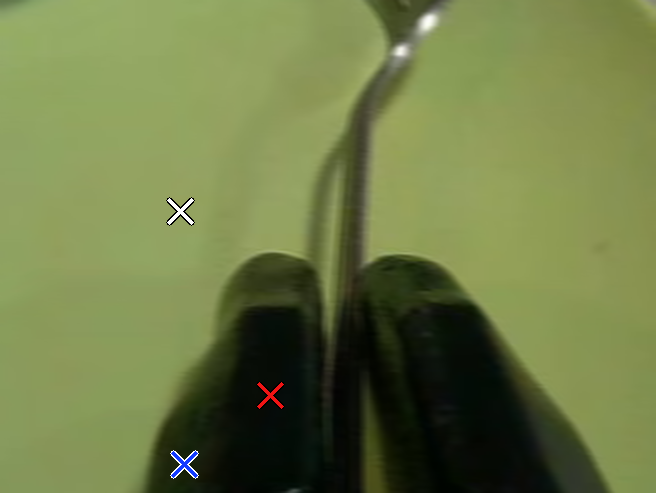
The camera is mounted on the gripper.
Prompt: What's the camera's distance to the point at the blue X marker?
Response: Looks like 64 millimetres.

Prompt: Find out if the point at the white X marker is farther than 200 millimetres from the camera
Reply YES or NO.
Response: NO

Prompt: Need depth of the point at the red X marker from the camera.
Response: It's about 68 millimetres away.

